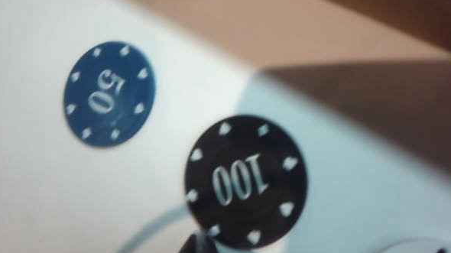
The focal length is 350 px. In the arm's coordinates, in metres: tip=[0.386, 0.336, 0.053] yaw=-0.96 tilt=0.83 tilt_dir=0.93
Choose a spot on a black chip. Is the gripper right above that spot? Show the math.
Black chip: pixel (246, 174)
Where the gripper would land: (214, 231)
Gap right in the picture ≈ 0.010 m
Gap up in the picture ≈ 0.016 m
Picture right, in the arm's axes = (cos(yaw), sin(yaw)) = (cos(-0.96), sin(-0.96)) = (0.574, -0.819)
Picture up, in the arm's axes = (-sin(yaw), cos(yaw)) = (0.819, 0.574)
Move = gap right × picture right + gap up × picture up = 0.010 × (0.574, -0.819) + 0.016 × (0.819, 0.574) = (0.019, 0.001) m
New position = tip + move = (0.386, 0.336) + (0.019, 0.001) = (0.405, 0.337) m
Length of the move = √(0.019² + 0.001²) = 0.019 m
Lined up (within 0.02 m)? 0.019 < 0.02, so yes
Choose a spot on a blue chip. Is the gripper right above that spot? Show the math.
Blue chip: pixel (110, 86)
Where the gripper would land: (214, 231)
Gap right in the picture ≈ -0.041 m
Gap up in the picture ≈ 0.047 m
Picture right, in the arm's axes = (cos(yaw), sin(yaw)) = (cos(-0.96), sin(-0.96)) = (0.574, -0.819)
Picture up, in the arm's axes = (-sin(yaw), cos(yaw)) = (0.819, 0.574)
Move = gap right × picture right + gap up × picture up = -0.041 × (0.574, -0.819) + 0.047 × (0.819, 0.574) = (0.015, 0.061) m
New position = tip + move = (0.386, 0.336) + (0.015, 0.061) = (0.401, 0.397) m
Length of the move = √(0.015² + 0.061²) = 0.063 m
Lined up (within 0.02 m)? 0.063 ≥ 0.02, so no
